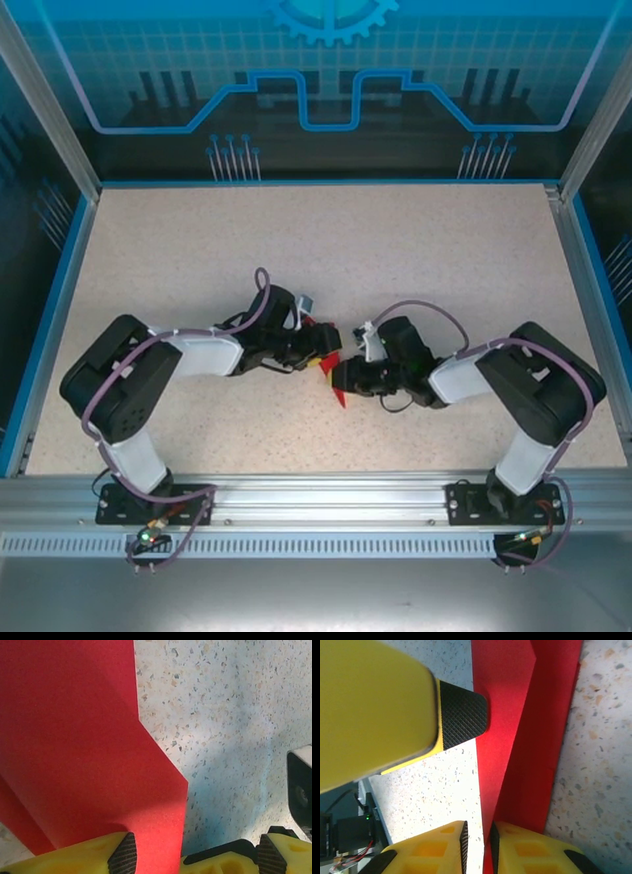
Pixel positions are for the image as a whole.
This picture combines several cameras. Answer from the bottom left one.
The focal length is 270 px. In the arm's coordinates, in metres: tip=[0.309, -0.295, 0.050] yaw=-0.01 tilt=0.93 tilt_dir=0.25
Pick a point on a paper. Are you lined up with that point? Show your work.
Paper: at (61, 719)
Spot straight below the gripper: (164, 830)
Error right in the picture ≈ -0.026 m
Error up in the picture ≈ 0.045 m
Picture right, in the arm's axes = (cos(yaw), sin(yaw)) = (cos(-0.01), sin(-0.01)) = (1.000, -0.010)
Picture up, in the arm's axes = (-sin(yaw), cos(yaw)) = (0.010, 1.000)
Move = error right × picture right + error up × picture up = -0.026 × (1.000, -0.010) + 0.045 × (0.010, 1.000) = (-0.026, 0.045) m
Goal = tip + move = (0.309, -0.295) + (-0.026, 0.045) = (0.283, -0.250) m
Length of the move = √((-0.026)² + 0.045²) = 0.052 m
Lined up (within 0.02 m)? 0.052 ≥ 0.02, so no
